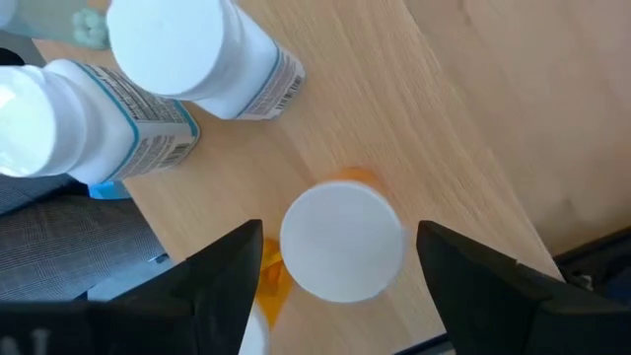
If you subtract the horizontal image position of the round white cap located at <342, 236> from that of the white-capped bottle located at <89, 128>, measured from the left edge, is the result positive?
No.
Sweeping the white-capped bottle located at <89, 128> closer to the round white cap located at <342, 236>: fingers go on which side of the white-capped bottle located at <89, 128>, left or right, in the camera view?
Left.
